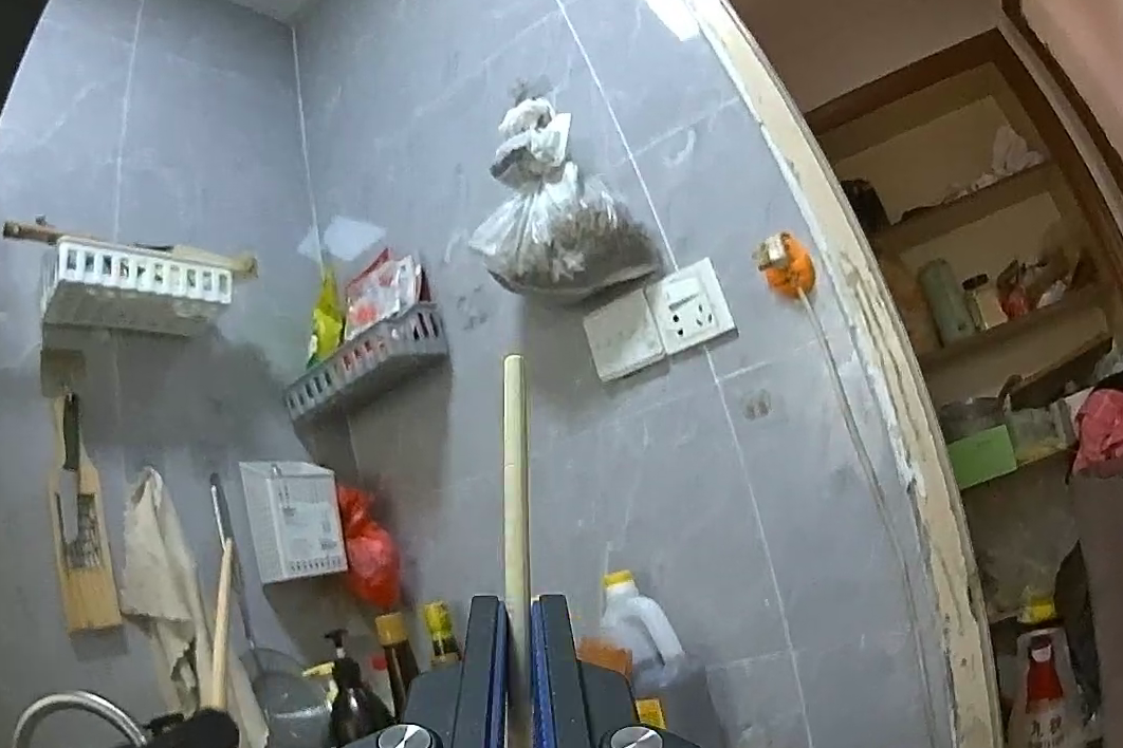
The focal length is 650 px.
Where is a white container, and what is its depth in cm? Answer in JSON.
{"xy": [288, 497], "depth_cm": 81.9}
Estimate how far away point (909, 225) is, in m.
1.57
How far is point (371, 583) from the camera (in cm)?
87.2
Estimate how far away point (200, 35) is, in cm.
101.5
